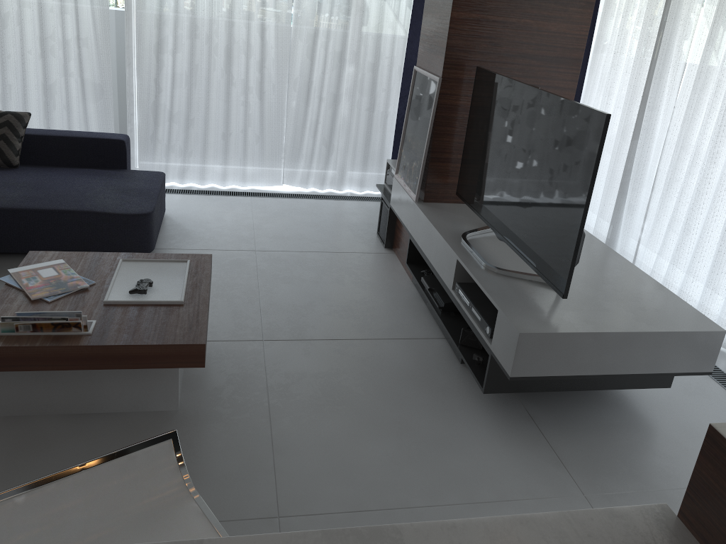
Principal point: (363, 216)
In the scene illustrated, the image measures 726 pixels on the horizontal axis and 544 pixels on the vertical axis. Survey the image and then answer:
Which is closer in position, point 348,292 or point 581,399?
point 581,399

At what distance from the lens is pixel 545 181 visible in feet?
8.24

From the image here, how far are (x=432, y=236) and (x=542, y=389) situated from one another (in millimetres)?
955

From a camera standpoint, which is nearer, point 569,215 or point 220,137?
point 569,215

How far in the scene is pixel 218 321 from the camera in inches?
121

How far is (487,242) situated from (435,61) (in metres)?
1.06

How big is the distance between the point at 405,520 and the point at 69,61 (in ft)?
13.1

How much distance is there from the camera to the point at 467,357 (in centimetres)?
276

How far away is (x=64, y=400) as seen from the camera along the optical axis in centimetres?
231

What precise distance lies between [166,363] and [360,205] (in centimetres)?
287

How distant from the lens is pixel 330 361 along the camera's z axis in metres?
2.85

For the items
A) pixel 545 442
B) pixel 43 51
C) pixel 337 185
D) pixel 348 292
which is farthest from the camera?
pixel 337 185

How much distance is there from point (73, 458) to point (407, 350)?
1.49m

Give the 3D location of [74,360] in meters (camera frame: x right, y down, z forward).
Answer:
(-1.01, 0.51, 2.18)

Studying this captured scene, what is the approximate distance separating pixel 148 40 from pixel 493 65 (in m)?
2.62

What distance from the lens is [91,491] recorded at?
3.83 feet

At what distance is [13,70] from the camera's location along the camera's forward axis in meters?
4.50

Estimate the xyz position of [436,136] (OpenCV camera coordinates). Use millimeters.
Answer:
(403, -438, 3437)

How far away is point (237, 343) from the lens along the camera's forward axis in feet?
9.54

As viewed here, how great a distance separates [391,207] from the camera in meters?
4.04

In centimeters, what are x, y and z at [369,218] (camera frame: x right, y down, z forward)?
(5, 2, 470)

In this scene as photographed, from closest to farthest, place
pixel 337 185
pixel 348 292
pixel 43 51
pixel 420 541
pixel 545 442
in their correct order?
pixel 420 541 < pixel 545 442 < pixel 348 292 < pixel 43 51 < pixel 337 185

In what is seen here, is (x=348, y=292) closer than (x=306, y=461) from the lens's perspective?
No
